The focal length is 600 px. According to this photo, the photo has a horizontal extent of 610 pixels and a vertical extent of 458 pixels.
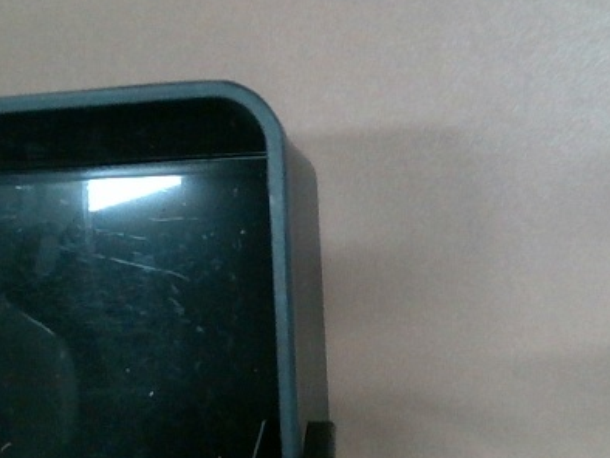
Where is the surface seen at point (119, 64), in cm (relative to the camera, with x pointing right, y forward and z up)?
(-6.9, 22.8, 6.2)

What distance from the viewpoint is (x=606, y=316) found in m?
0.207

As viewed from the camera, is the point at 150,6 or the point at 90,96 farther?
the point at 150,6

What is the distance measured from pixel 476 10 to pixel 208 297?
137mm

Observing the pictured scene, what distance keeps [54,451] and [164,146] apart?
12.3 cm

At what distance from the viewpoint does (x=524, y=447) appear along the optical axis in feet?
0.706

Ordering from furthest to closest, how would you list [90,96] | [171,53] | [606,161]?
[171,53]
[606,161]
[90,96]

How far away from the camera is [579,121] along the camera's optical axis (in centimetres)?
20.3

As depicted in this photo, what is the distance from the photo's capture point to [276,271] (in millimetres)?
127

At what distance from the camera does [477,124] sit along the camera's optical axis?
20.9cm

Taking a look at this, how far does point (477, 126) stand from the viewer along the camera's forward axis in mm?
209

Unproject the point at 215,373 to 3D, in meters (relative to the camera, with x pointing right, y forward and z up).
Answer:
(-0.031, 0.212, -0.051)

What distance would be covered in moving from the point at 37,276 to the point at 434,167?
0.147m

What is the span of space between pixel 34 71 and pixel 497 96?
173 mm

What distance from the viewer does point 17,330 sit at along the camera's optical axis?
22.0 centimetres

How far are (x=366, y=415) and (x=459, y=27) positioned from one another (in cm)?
14.5

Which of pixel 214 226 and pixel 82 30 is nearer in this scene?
pixel 214 226

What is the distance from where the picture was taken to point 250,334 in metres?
0.210

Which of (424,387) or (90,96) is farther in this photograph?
(424,387)

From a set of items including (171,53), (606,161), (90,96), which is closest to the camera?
(90,96)

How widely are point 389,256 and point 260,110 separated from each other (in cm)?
10.9

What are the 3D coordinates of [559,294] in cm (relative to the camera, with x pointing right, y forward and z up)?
(9.1, 20.9, -2.4)

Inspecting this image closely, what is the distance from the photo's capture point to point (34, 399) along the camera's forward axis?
0.724ft
